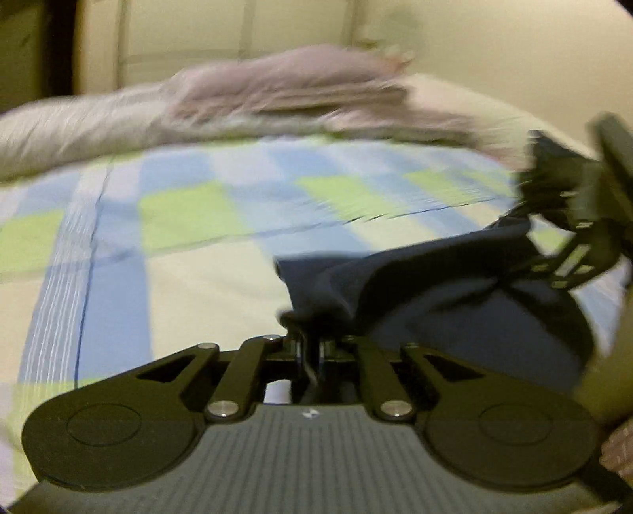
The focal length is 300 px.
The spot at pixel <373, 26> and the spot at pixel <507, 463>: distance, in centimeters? 252.2
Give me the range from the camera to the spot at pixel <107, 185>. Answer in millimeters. 390
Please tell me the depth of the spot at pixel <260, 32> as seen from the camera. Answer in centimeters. 159.2
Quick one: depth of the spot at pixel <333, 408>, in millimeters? 63
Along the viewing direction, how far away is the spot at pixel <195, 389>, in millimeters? 69
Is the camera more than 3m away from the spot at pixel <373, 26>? no
